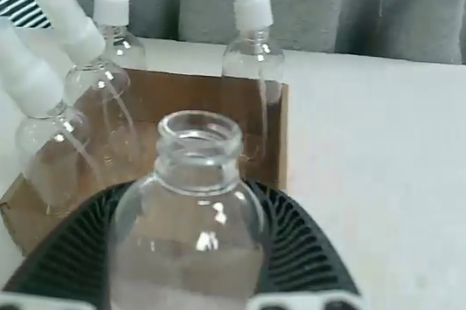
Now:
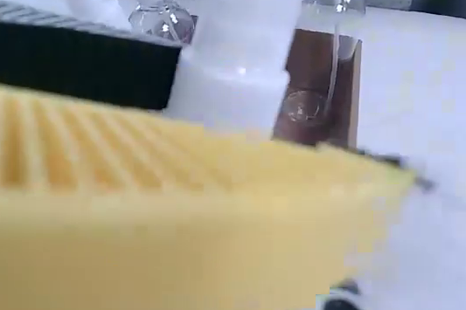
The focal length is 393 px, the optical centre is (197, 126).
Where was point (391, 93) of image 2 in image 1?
[322, 128]
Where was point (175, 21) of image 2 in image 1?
[110, 77]
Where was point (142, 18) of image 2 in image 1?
[79, 76]
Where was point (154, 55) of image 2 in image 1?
moved
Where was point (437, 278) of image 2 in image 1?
[372, 300]
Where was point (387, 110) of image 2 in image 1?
[319, 143]
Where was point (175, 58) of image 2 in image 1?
moved
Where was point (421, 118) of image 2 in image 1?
[350, 148]
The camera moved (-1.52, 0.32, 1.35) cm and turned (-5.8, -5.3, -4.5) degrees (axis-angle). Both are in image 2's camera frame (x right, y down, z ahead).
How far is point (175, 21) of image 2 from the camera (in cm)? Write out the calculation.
In image 1: (110, 77)
Lens distortion: small
Corrected for the turn = (110, 77) rotated by (5.8, 5.3, 4.5) degrees = (152, 32)
Parallax in x = 152 - 175 = -23 px
Pixels from centre = 152 - 197 = -45 px
Depth = (focal length × move right - pixels from centre × move ahead) / parallax = (393 × (-1.52) - (-45) × 1.35) / (-23) = (-597.36 - (-60.75)) / (-23) = -536.61 / (-23) = 23.3 cm
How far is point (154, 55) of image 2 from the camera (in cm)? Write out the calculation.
In image 1: it moved, so can't triangulate
Depth ≈ 8.2 cm
